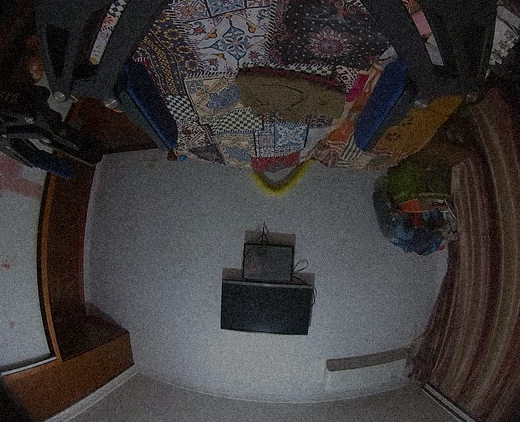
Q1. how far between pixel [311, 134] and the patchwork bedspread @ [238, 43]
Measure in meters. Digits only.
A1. 0.54

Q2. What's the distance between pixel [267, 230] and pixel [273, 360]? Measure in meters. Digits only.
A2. 1.20

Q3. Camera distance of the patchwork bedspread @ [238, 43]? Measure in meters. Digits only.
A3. 0.38

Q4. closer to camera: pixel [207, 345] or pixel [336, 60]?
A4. pixel [336, 60]

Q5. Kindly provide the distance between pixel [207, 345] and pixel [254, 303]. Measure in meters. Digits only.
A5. 0.65

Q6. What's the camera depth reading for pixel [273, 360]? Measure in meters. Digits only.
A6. 1.56

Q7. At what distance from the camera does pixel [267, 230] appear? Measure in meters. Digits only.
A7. 1.76

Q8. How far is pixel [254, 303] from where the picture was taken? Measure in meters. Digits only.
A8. 1.60

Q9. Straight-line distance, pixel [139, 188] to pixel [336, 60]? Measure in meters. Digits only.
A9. 2.11

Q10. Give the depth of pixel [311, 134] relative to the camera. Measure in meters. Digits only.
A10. 0.84

